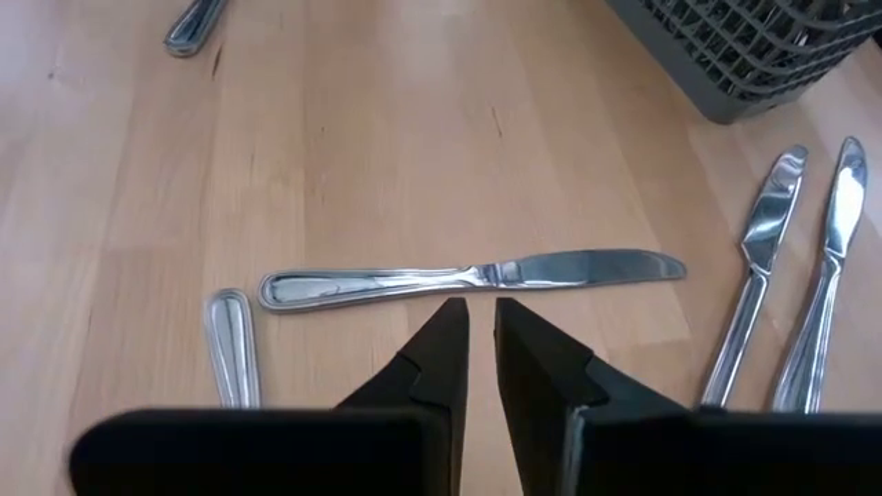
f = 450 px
For alignment with the handle @ [721, 379], would you move the gripper left or right? Tell me briefly.
Relative to my fingers, the handle @ [721, 379] is on my right.

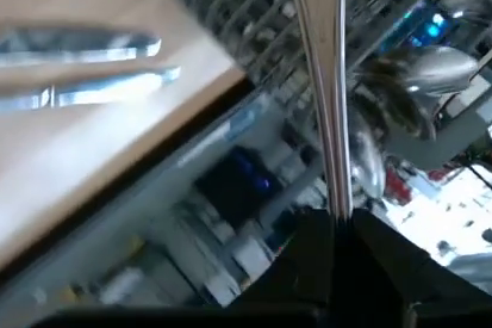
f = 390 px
For alignment with the slim shiny knife @ [29, 45], would you move the gripper left or right? Tell me briefly.
Relative to my fingers, the slim shiny knife @ [29, 45] is on my left.

